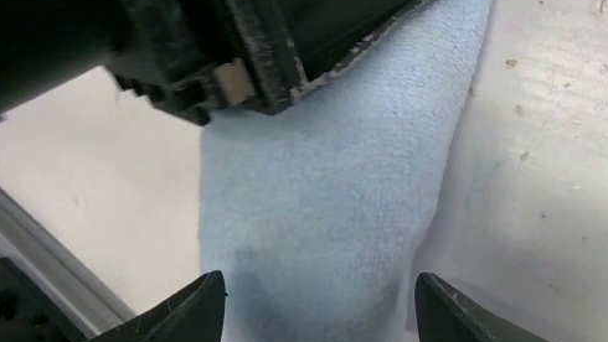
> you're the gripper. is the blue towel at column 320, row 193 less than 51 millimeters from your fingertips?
Yep.
